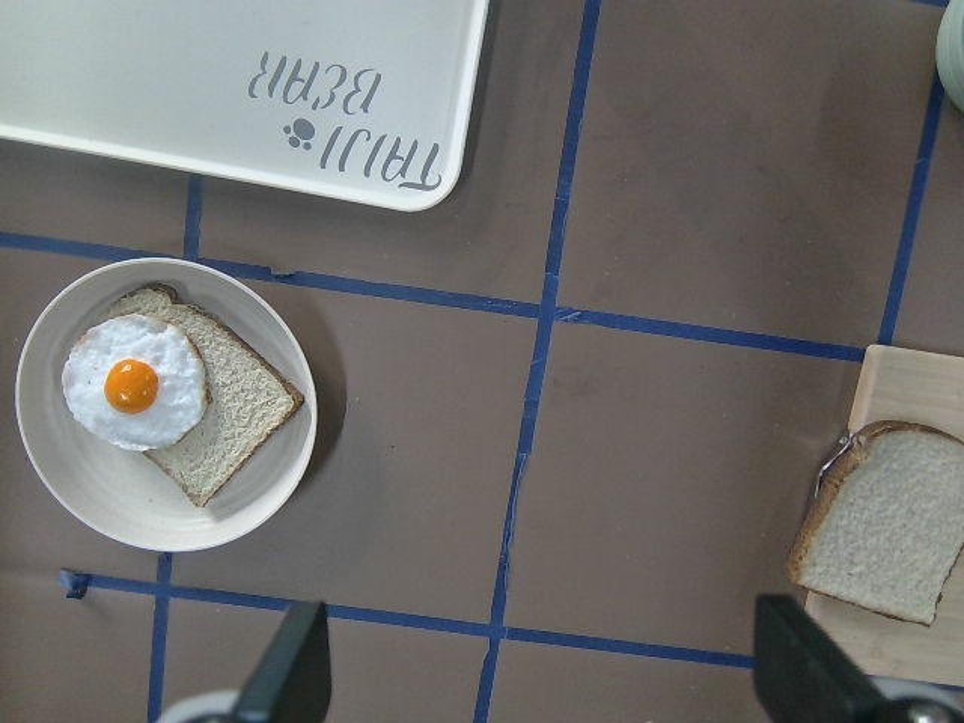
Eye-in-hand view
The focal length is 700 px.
Q: Of left or right, which half of the picture contains the fried egg located at <136, 387>?
A: left
Q: To slip past the fried egg located at <136, 387> without contact, should the gripper travel along the right or left part of the frame?
A: right
Q: Pushing the plate located at <115, 490> leftward: does that bring it nearer the image centre?
A: no
Q: If the wrist turned the camera toward the plate located at <115, 490>, would it be turning right or left?
A: left
